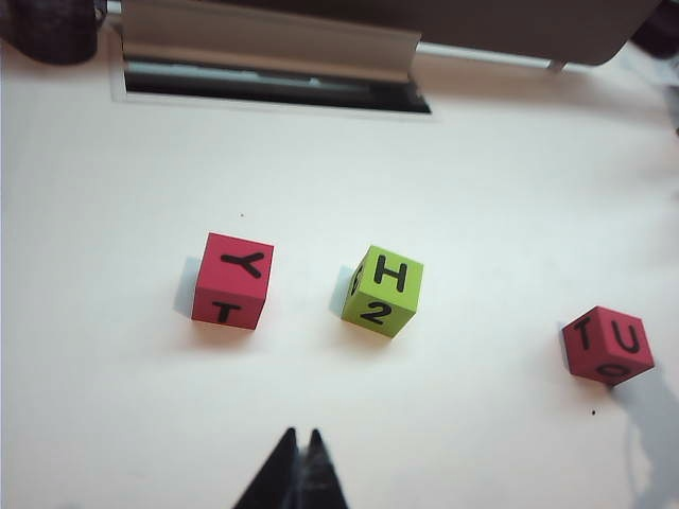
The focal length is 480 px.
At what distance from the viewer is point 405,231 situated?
0.507 meters

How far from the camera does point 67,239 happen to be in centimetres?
38.4

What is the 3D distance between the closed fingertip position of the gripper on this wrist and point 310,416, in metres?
0.279

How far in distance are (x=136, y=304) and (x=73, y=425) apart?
0.094 metres

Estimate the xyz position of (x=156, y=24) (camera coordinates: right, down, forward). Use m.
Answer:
(-0.214, -0.258, 0.541)

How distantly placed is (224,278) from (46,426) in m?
0.143

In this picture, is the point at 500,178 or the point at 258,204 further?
the point at 500,178

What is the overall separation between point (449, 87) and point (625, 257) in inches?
13.16

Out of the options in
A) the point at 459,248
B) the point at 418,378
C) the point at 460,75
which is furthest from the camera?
the point at 460,75

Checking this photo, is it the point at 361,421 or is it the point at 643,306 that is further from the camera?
the point at 643,306

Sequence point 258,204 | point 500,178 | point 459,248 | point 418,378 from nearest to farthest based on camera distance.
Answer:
point 418,378 → point 258,204 → point 459,248 → point 500,178

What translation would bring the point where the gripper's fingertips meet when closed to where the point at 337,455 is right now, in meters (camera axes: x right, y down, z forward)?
(0.002, 0.107, 0.256)

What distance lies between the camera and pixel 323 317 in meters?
0.414

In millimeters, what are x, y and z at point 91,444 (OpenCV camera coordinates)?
(-163, 120, 307)

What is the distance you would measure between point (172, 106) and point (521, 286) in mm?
415

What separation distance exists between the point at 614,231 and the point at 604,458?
0.316m

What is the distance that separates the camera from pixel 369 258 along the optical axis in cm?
40.5

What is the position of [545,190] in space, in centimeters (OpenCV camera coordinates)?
(25.7, -8.5, 63.0)

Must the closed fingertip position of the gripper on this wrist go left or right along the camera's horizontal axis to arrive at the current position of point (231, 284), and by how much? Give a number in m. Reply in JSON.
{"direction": "left", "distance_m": 0.075}

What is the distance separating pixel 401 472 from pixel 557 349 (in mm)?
215

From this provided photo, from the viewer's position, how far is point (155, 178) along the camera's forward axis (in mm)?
447

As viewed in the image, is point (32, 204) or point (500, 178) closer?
point (32, 204)

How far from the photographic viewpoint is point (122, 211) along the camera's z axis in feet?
1.361

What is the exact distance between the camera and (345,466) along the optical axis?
34.8cm

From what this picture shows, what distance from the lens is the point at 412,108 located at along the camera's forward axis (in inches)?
25.44

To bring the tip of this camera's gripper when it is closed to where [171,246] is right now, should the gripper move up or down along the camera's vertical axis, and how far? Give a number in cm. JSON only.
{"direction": "up", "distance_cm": 4.6}

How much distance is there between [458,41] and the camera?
71.4cm
